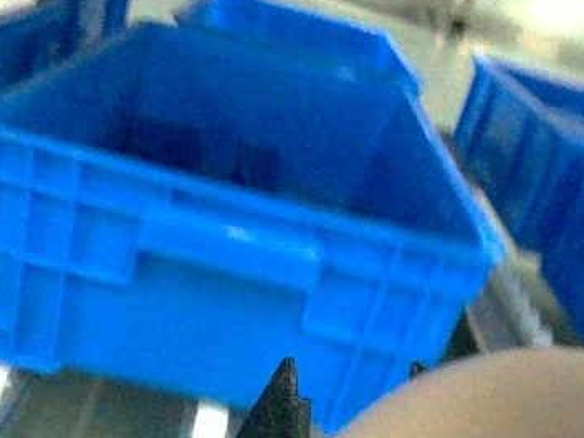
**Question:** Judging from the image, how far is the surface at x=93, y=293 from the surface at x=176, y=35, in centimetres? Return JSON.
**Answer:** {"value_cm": 43.0}

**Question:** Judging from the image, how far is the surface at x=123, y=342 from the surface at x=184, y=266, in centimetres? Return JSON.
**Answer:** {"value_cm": 7.3}

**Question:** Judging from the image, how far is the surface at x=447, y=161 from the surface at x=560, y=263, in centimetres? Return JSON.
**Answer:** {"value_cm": 31.9}

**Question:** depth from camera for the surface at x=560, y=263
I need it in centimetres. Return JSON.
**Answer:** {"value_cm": 77.6}

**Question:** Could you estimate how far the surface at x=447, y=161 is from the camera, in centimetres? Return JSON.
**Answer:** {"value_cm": 53.9}

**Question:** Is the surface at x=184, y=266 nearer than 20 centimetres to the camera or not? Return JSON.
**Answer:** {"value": false}

